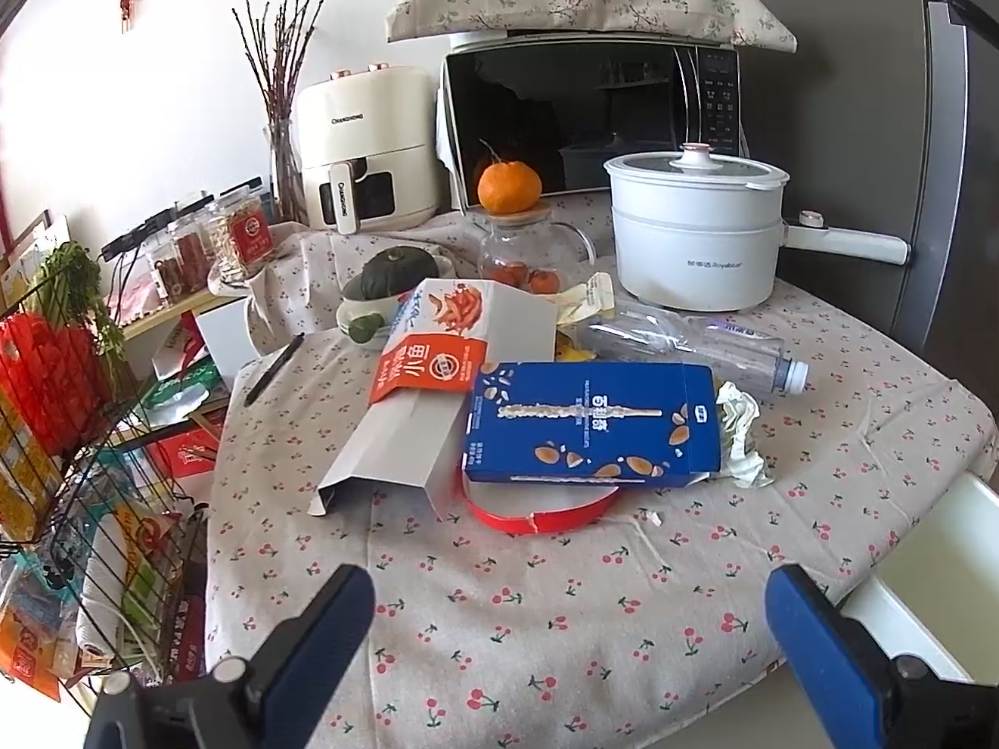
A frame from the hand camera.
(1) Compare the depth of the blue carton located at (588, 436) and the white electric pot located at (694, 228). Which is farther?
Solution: white electric pot
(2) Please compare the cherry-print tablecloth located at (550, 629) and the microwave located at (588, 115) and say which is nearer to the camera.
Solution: cherry-print tablecloth
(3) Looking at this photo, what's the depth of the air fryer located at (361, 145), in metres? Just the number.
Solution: 0.558
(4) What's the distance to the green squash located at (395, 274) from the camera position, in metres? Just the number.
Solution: 0.502
